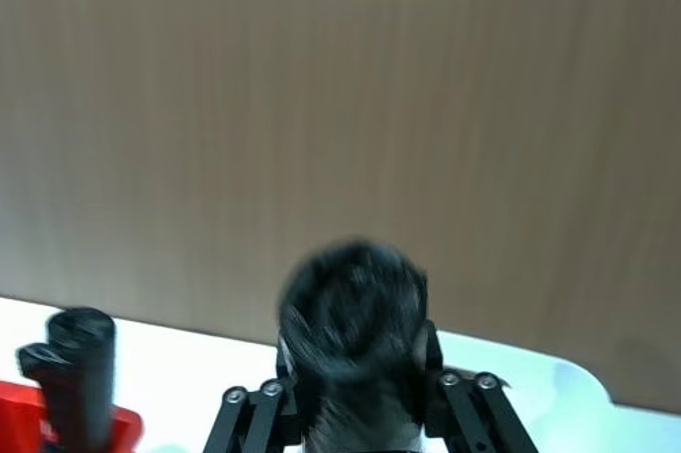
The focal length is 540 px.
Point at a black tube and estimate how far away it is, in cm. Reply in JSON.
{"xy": [354, 299], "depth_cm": 13.0}
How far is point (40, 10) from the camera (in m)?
0.443
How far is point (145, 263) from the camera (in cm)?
53.8
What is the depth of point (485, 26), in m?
0.390
